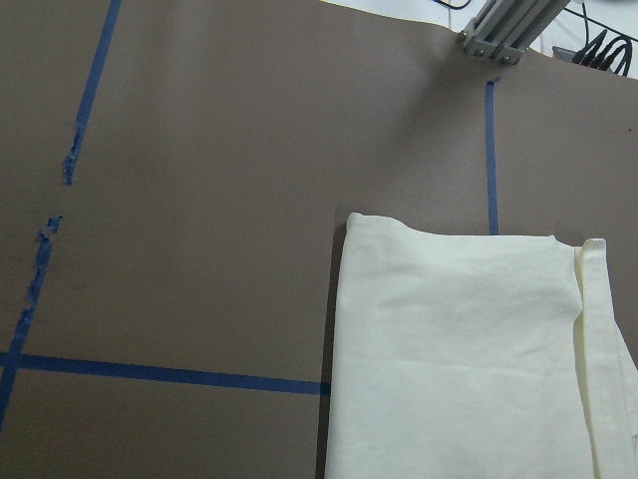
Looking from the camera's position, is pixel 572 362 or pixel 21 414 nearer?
pixel 21 414

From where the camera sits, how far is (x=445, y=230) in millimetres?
452

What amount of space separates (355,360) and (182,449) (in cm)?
15.0

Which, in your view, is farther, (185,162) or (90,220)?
(185,162)

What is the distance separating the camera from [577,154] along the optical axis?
0.52 m

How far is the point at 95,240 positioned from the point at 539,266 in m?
0.41

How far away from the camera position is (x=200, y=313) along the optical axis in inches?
14.88

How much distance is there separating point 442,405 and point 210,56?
1.272 feet

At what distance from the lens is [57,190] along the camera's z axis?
0.38 m

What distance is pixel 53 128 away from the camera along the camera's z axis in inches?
15.63

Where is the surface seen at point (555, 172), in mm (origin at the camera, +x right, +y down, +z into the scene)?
(257, -76, 504)

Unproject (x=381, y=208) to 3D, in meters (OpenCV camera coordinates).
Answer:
(0.059, -0.033, 0.444)

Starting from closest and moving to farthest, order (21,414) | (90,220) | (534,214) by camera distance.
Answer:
(21,414) < (90,220) < (534,214)

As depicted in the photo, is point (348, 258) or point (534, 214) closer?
point (348, 258)

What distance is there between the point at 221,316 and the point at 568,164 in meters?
0.41

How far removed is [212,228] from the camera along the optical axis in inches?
15.81

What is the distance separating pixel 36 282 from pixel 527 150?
487 millimetres

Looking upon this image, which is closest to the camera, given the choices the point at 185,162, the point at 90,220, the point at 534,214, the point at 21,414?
the point at 21,414

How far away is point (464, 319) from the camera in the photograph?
427 millimetres

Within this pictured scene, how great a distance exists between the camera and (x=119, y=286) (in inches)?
14.58

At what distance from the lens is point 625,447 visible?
42.3 centimetres

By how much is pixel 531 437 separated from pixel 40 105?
51.7cm

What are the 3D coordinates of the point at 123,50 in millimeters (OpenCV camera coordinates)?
(-184, -179, 433)
